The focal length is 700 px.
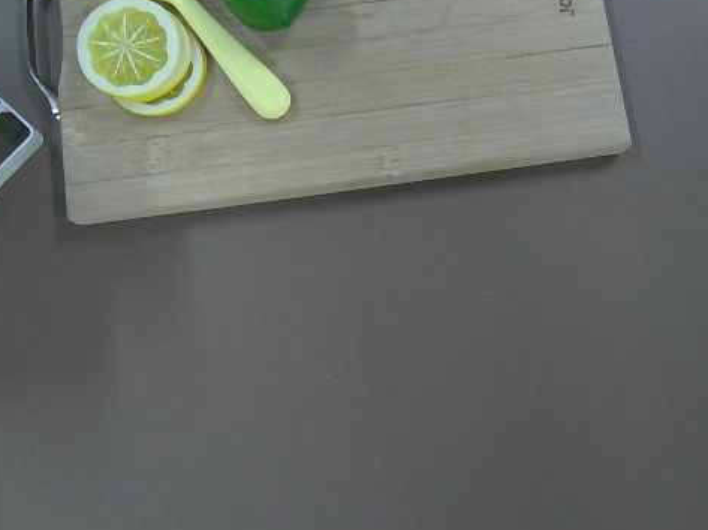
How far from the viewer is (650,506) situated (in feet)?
1.277

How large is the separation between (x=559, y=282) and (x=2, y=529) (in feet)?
1.113

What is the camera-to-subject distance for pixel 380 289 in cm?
40.6

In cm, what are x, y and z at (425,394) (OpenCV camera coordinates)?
(4.1, 7.4, 39.8)

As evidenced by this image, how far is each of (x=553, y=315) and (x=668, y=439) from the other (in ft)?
0.314

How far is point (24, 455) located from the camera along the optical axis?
0.396 meters

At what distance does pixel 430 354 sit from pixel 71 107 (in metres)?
0.253

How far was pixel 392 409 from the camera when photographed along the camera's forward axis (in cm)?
39.7

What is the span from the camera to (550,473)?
39.2cm

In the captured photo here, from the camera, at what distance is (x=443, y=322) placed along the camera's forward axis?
403 mm

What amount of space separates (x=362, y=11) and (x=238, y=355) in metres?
0.218

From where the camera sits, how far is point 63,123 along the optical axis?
41.0 cm

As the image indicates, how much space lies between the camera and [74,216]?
0.404m

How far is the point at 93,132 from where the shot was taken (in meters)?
0.409

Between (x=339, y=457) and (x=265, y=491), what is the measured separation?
44mm

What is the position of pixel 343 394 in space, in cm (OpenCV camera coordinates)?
(-0.6, 7.4, 39.9)

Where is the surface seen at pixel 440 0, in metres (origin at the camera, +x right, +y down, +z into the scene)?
(0.053, -0.162, 0.420)

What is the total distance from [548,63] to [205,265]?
0.238 metres
